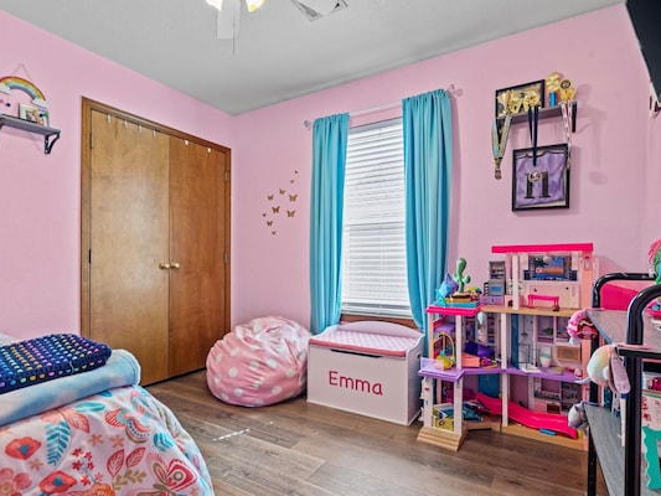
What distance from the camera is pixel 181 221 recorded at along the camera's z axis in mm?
3161

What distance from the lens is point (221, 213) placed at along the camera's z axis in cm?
353

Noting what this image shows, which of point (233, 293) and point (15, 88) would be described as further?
point (233, 293)

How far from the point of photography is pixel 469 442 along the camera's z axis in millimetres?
2000

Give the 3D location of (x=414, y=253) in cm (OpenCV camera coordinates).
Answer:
(60, 4, 261)

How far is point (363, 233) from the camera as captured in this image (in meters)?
2.97

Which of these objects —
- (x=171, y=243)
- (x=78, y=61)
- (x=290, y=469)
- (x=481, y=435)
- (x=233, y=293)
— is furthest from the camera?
(x=233, y=293)

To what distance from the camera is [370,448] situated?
1942 millimetres

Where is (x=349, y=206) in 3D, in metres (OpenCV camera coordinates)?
(0.15, -0.34, 3.03)

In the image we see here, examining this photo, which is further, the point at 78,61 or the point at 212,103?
the point at 212,103

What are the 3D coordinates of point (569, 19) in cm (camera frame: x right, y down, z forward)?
(144, -138, 222)

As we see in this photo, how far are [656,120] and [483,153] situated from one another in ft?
2.86

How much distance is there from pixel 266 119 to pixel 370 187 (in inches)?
51.5

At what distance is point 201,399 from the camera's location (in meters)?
2.63

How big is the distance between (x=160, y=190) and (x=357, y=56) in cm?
187

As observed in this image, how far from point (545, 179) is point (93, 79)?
314 centimetres

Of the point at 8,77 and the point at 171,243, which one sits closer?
the point at 8,77

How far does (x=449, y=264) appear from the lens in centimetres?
256

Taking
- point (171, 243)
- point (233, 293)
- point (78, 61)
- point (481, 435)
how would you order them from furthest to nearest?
point (233, 293), point (171, 243), point (78, 61), point (481, 435)

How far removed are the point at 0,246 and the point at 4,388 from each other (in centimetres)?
177

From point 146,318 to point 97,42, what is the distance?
2.00 metres

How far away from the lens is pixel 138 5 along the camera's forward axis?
213cm

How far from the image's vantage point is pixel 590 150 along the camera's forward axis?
217cm
